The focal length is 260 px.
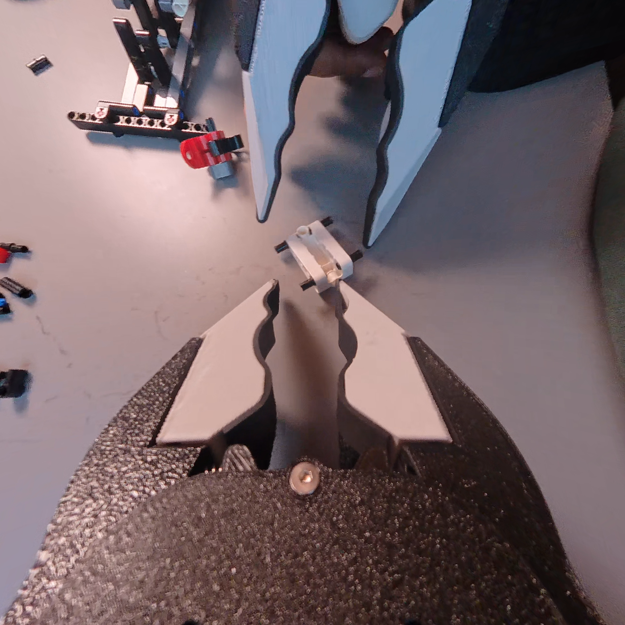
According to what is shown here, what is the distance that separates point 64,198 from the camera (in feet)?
0.583

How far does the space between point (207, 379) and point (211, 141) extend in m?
0.148

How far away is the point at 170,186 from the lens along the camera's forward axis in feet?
0.588

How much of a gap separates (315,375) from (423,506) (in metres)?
0.102

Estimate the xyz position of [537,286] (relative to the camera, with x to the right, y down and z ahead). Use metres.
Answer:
(0.136, -0.016, 0.158)

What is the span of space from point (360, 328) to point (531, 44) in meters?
0.241

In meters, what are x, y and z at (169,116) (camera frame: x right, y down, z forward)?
(-0.094, -0.129, 0.173)

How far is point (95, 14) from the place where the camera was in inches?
8.56

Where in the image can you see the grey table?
(101, 209)

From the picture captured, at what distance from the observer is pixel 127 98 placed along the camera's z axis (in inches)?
7.22

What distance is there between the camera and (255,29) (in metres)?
0.106

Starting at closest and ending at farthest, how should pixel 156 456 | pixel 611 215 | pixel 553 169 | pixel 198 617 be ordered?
pixel 198 617, pixel 156 456, pixel 611 215, pixel 553 169

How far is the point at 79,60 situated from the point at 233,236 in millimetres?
202

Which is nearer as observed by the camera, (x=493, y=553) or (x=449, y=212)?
(x=493, y=553)

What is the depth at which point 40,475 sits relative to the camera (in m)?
0.139

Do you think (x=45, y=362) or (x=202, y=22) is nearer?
(x=45, y=362)

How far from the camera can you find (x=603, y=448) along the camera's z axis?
0.137m

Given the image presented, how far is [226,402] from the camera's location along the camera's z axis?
72mm
